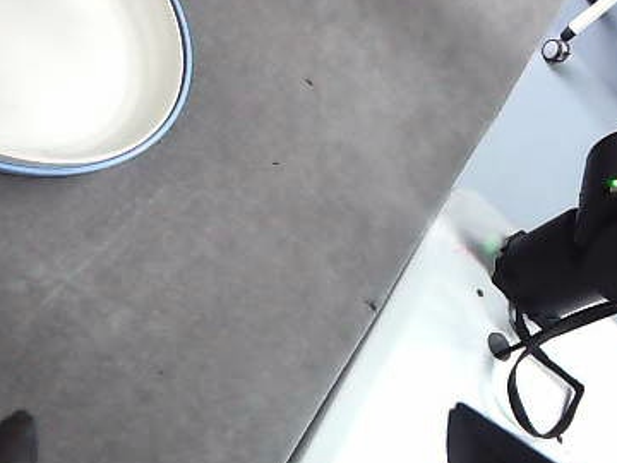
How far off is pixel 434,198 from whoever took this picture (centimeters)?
Depth: 55.3cm.
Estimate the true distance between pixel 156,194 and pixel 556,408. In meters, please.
The distance is about 0.305m.
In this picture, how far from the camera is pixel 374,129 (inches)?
The camera is 21.6in from pixel 374,129.
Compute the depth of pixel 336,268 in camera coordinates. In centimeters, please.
That's 47.3cm.
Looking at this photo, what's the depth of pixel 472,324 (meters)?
Roughly 0.521m.
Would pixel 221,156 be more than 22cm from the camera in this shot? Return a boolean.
true
